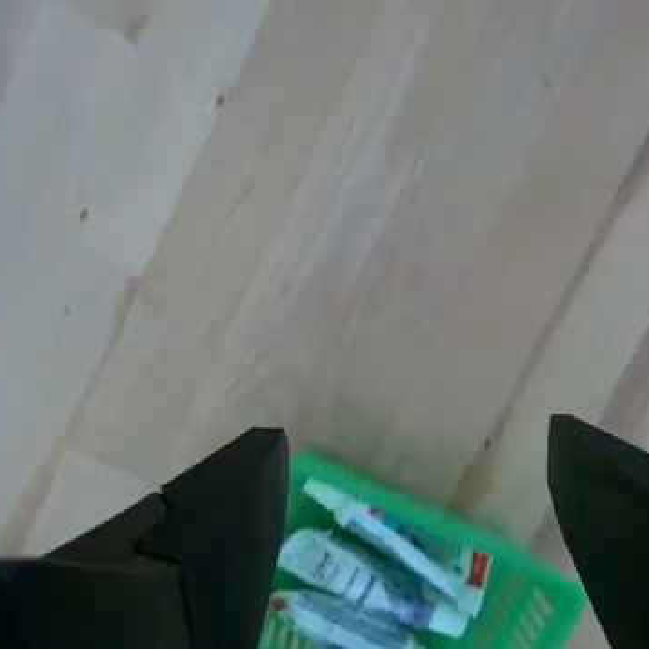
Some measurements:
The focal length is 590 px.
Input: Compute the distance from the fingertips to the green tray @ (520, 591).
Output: 206mm
